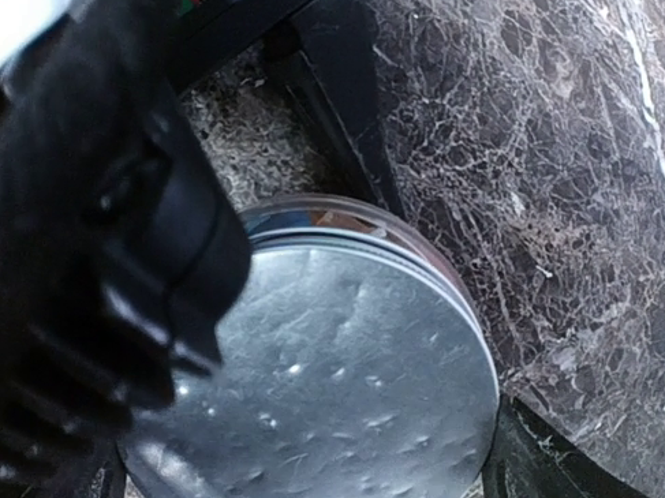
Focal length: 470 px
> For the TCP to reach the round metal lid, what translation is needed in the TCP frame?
Looks like 0.010 metres to the right, 0.013 metres up and 0.003 metres back.
